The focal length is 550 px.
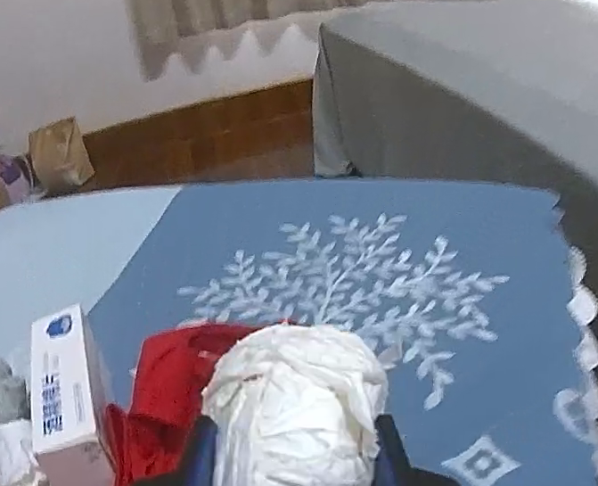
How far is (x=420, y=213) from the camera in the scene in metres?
0.409

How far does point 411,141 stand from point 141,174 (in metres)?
1.242

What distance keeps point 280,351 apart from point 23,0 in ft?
7.075

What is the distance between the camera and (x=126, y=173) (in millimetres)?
2082

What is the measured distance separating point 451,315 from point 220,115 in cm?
197.9

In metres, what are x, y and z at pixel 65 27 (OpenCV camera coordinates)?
(-0.885, -0.848, 1.850)

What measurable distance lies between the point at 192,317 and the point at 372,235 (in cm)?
14.0

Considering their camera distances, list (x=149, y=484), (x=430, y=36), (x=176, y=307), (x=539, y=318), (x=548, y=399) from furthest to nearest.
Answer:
(x=430, y=36) → (x=176, y=307) → (x=539, y=318) → (x=548, y=399) → (x=149, y=484)

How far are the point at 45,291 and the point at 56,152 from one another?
5.791ft

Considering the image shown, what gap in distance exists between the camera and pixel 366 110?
140.5 centimetres

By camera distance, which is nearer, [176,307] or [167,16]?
[176,307]

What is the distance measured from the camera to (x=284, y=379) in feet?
0.363

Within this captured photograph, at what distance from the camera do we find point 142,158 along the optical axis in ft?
7.110

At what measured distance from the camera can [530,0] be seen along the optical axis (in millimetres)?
1539

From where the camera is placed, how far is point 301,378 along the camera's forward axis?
0.366 ft

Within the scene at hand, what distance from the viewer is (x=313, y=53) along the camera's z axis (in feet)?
6.998

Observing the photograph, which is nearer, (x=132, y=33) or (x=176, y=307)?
(x=176, y=307)

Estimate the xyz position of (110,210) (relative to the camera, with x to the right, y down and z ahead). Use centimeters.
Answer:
(-18.0, -3.3, 50.3)

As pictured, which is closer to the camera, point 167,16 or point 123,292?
point 123,292

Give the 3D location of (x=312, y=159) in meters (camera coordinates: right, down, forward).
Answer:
(0.047, -0.294, 1.904)

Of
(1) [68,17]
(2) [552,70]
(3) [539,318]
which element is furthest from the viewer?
(1) [68,17]

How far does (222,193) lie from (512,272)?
0.863 feet

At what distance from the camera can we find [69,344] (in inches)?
9.85
